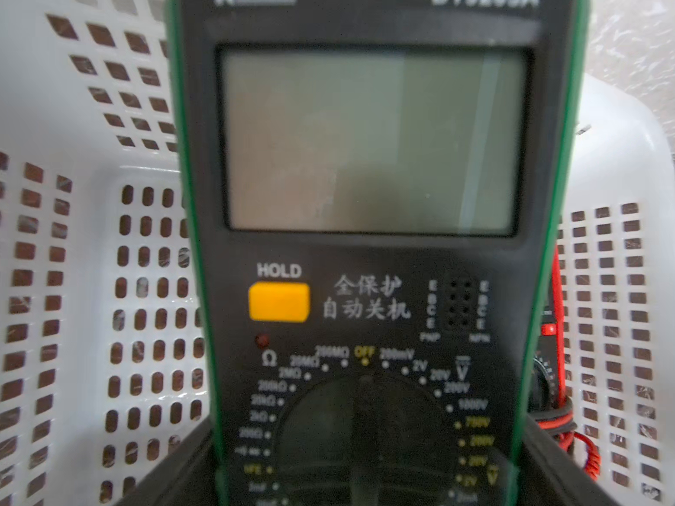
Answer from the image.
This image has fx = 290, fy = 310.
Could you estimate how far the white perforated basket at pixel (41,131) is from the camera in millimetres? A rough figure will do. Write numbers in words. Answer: One hundred thirty-four millimetres.
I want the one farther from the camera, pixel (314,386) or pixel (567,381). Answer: Pixel (567,381).
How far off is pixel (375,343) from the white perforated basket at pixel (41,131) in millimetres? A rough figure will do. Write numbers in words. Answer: One hundred sixty-one millimetres.
